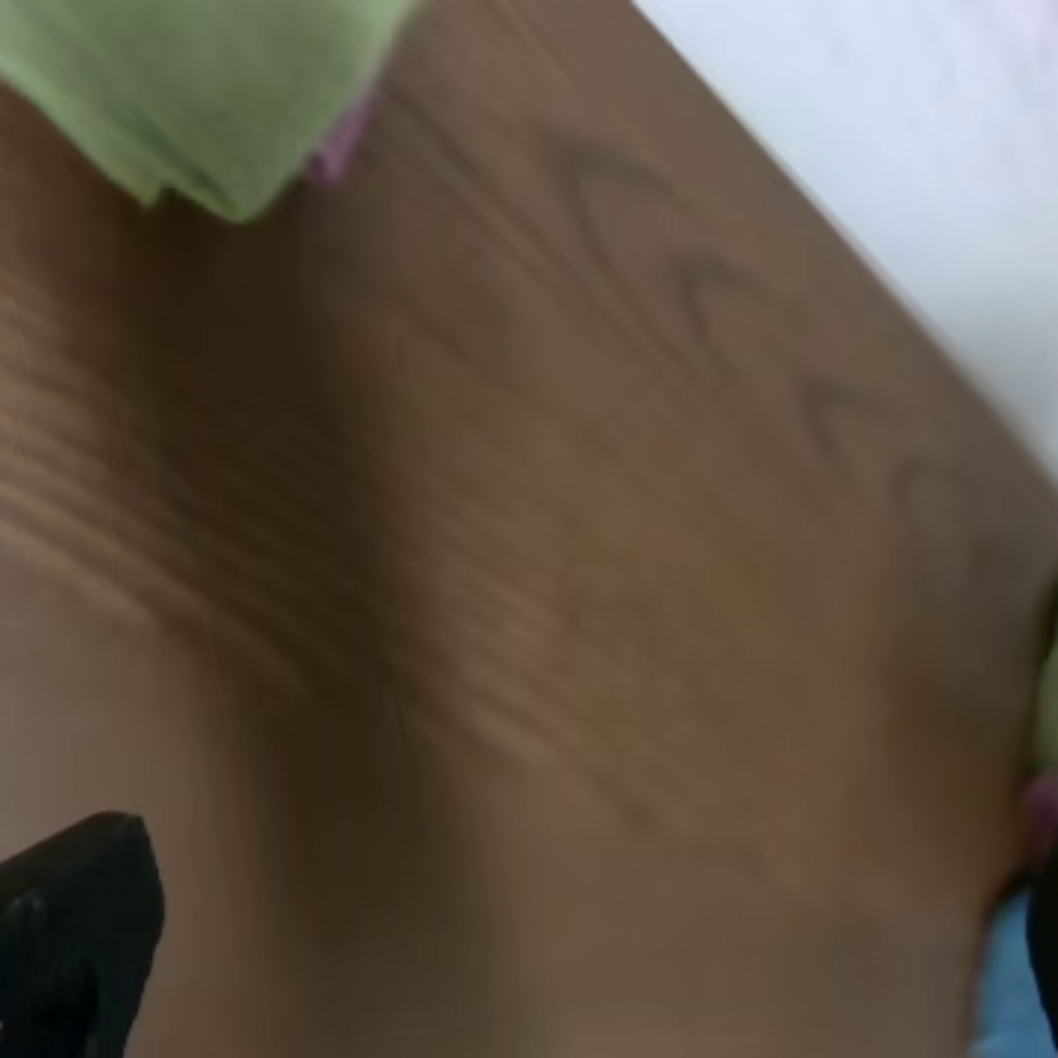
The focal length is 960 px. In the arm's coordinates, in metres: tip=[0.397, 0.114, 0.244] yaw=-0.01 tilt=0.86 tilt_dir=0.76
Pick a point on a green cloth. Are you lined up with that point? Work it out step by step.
Green cloth: at (198, 89)
Where the gripper would land if lowered straight down: (49, 696)
Error right in the image ~ 0.019 m
Error up in the image ~ 0.182 m
Image right, in the arm's axes = (cos(yaw), sin(yaw)) = (cos(-0.01), sin(-0.01)) = (1.000, -0.010)
Image up, in the arm's axes = (-sin(yaw), cos(yaw)) = (0.010, 1.000)
Move = error right * image right + error up * image up = 0.019 * (1.000, -0.010) + 0.182 * (0.010, 1.000) = (0.021, 0.182) m
New position = tip + move = (0.397, 0.114) + (0.021, 0.182) = (0.418, 0.296) m
Length of the move = sqrt(0.021**2 + 0.182**2) = 0.183 m
Lined up (within 0.02 m)? 0.183 >= 0.02, so no
